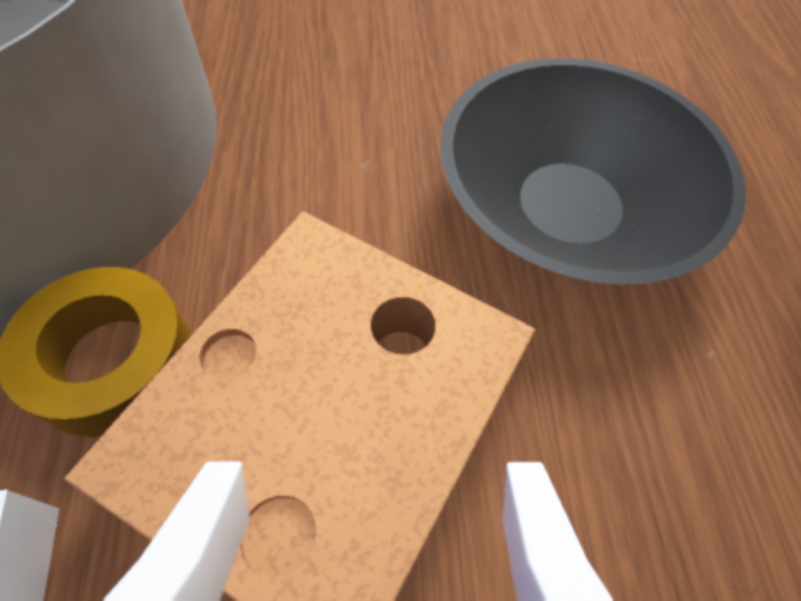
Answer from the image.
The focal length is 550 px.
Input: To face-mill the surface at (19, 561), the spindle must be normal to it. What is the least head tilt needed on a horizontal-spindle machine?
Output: Around 0°.
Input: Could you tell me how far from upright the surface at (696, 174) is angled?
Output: Around 48°.
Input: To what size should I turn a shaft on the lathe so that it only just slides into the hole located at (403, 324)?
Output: Around 21 mm.
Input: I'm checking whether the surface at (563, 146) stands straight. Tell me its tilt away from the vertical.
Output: Around 54°.
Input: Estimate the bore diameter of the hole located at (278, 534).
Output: Around 20 mm.
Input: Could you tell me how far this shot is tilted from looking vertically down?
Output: Around 30°.
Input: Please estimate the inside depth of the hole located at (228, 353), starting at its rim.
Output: Around 5 mm.
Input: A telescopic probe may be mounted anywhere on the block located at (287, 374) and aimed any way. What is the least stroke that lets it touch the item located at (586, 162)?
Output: Around 20 mm.
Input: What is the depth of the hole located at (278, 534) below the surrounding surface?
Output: Around 3 mm.
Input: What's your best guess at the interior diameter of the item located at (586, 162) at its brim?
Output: Around 110 mm.
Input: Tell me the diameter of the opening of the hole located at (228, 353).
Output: Around 17 mm.
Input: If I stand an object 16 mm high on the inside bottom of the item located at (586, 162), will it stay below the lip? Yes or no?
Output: Yes.
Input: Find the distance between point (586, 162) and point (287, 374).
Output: Around 166 mm.
